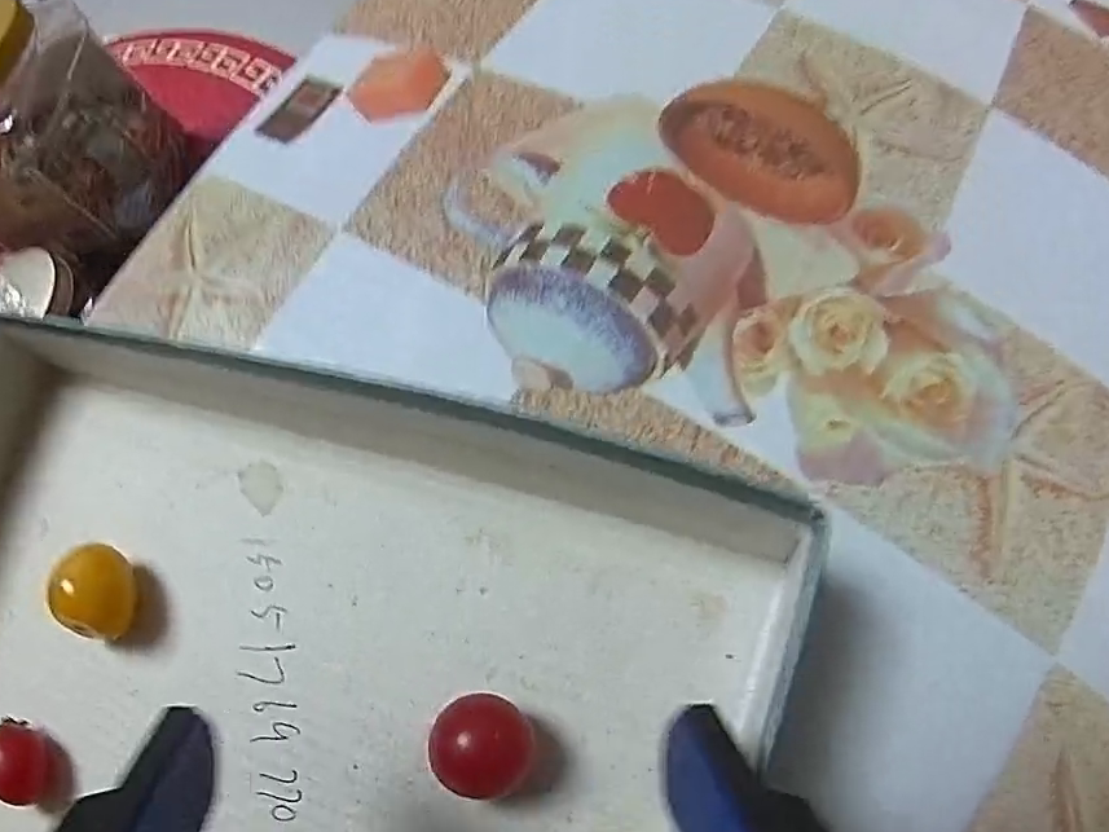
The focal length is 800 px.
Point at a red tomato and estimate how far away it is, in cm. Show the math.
Location: (480, 744)
Opposite edges: (430, 730), (535, 765)
Span in the image = √((535 − 430)² + (765 − 730)²) = 111 px
Real span ≈ 2.0 cm
Depth = focal length × real span / span in the image = 800 × 2.0 / 111 = 14.4 cm
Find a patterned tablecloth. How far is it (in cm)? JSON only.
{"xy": [976, 360], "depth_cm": 14.5}
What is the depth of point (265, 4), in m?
1.046
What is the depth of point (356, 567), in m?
0.170
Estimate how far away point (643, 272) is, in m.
0.172
